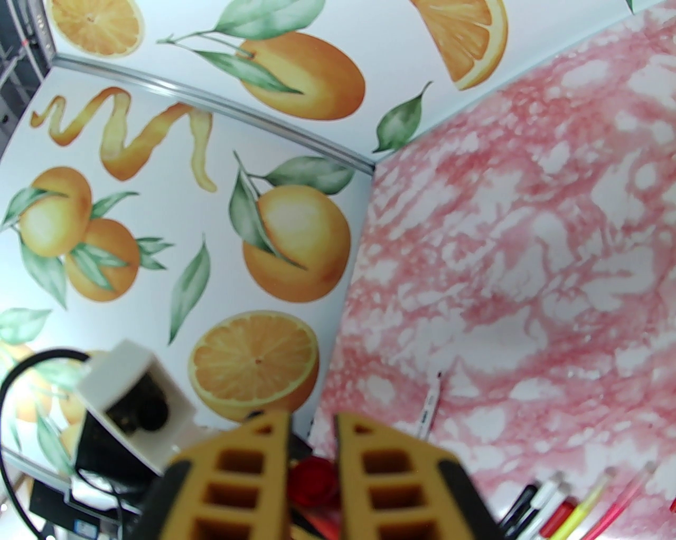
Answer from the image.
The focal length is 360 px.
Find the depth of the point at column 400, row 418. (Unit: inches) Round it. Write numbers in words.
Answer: Eighteen inches
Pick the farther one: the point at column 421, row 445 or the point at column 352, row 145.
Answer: The point at column 352, row 145
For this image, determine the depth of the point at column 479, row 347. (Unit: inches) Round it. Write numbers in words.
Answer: Fifteen inches
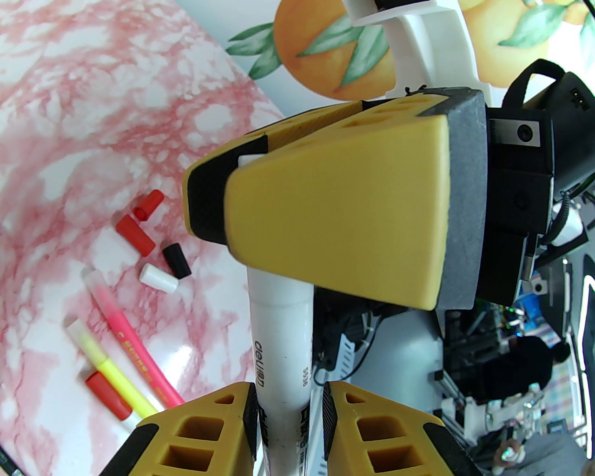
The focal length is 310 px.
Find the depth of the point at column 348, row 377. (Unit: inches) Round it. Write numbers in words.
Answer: Sixteen inches
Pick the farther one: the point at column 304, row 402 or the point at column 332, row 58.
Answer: The point at column 332, row 58
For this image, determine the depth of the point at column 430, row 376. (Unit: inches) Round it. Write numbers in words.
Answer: Twenty-six inches
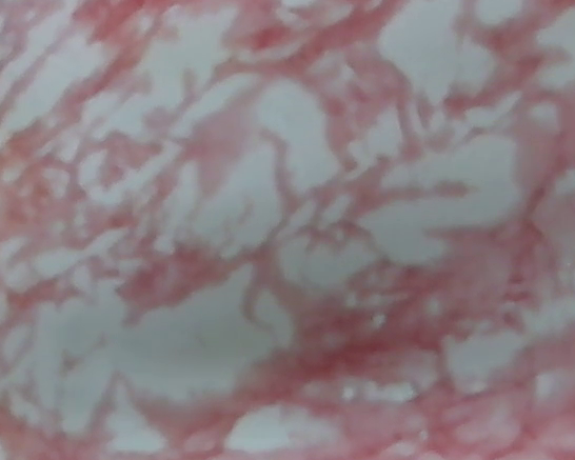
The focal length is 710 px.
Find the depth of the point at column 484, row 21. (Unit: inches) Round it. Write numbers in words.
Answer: Thirteen inches
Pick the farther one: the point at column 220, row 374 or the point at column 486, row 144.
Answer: The point at column 220, row 374
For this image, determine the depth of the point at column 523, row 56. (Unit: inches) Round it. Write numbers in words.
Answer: Thirteen inches
